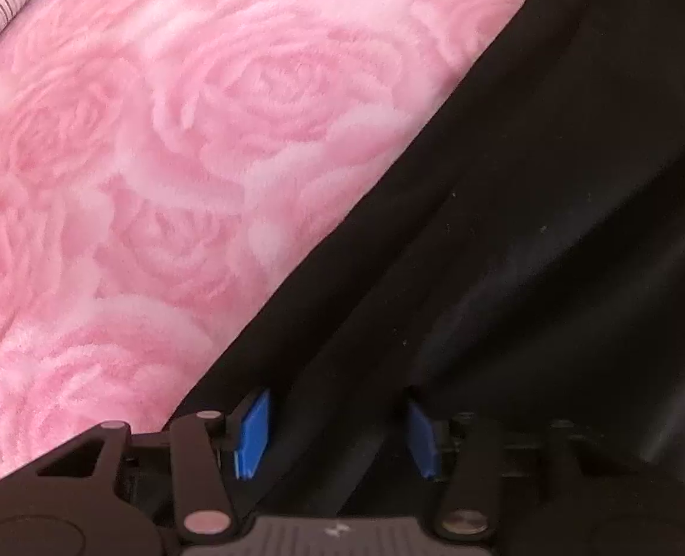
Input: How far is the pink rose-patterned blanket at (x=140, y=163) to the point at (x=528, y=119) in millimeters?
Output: ~177 mm
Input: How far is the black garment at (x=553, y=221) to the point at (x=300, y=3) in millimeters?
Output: ~177 mm
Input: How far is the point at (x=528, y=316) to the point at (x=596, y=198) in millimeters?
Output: ~54 mm
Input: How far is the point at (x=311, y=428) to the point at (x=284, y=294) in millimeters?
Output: ~48 mm
